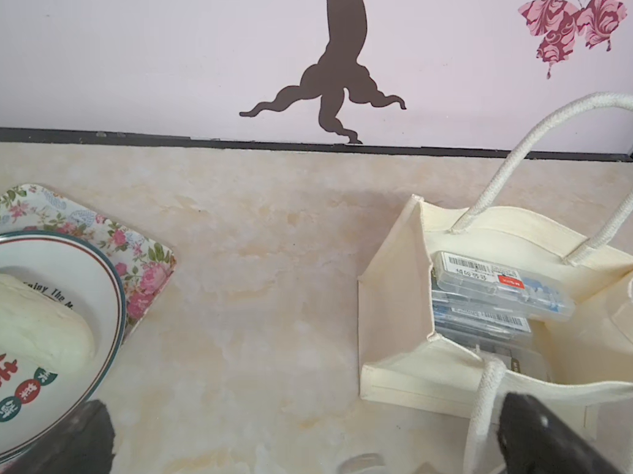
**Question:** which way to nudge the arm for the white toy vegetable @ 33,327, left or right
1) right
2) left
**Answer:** 2

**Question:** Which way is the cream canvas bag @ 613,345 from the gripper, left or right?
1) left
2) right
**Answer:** 2

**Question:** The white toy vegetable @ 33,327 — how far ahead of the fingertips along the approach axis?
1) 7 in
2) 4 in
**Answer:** 1

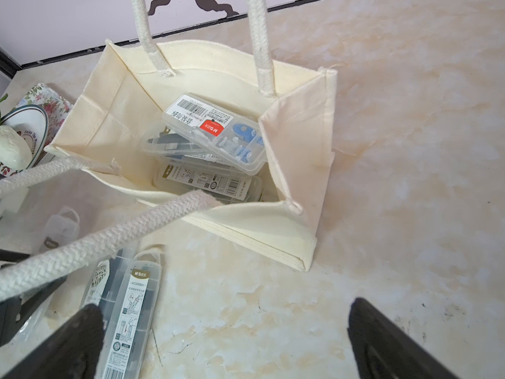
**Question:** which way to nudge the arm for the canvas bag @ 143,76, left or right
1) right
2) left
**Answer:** 2

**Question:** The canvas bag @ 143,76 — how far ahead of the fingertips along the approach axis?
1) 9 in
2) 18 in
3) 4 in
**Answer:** 1

